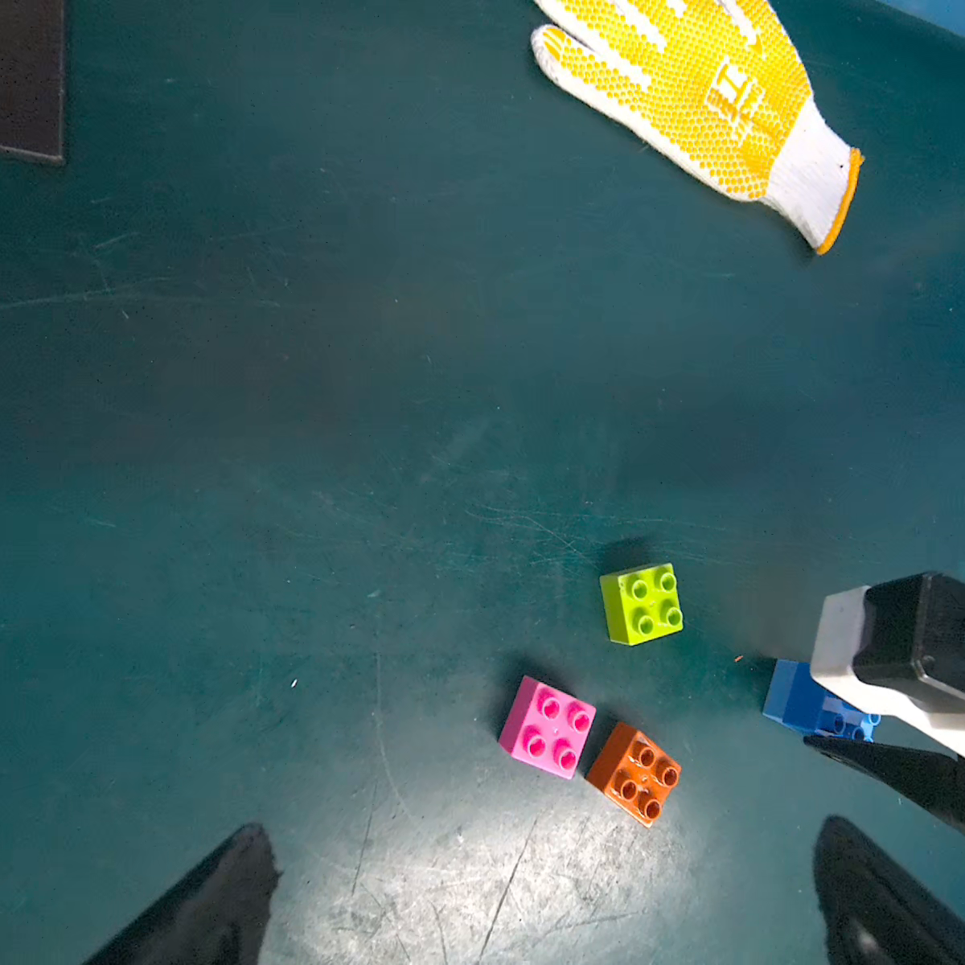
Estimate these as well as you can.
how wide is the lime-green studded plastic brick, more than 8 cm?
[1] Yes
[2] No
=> 2
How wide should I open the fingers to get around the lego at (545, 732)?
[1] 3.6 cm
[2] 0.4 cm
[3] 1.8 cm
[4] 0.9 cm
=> 1
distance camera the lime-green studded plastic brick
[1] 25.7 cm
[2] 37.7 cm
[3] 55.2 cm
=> 1
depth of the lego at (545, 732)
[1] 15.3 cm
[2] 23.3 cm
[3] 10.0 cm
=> 2
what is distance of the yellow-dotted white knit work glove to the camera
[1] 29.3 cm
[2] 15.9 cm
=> 1
